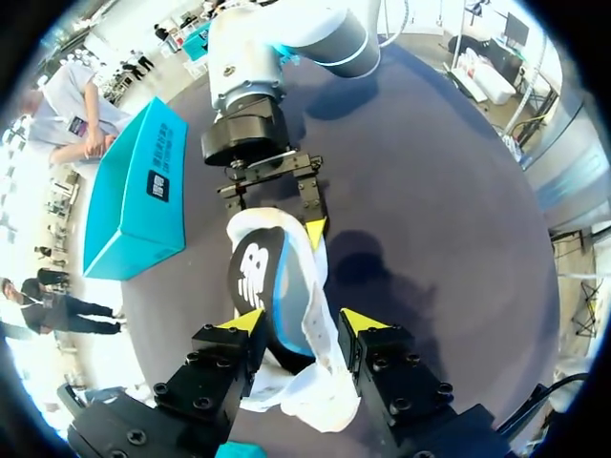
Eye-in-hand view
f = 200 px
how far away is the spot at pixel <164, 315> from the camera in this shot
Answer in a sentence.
From the viewpoint of this photo, the spot at pixel <164, 315> is 12.3 inches away.

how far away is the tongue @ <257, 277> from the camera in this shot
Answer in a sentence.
From the viewpoint of this photo, the tongue @ <257, 277> is 5.8 inches away.

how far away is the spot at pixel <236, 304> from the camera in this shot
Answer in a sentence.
From the viewpoint of this photo, the spot at pixel <236, 304> is 6.2 inches away.

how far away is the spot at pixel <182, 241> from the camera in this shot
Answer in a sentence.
From the viewpoint of this photo, the spot at pixel <182, 241> is 12.8 inches away.

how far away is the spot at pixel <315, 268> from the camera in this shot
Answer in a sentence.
From the viewpoint of this photo, the spot at pixel <315, 268> is 7.0 inches away.

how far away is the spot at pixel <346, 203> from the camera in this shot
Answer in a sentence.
From the viewpoint of this photo, the spot at pixel <346, 203> is 10.6 inches away.

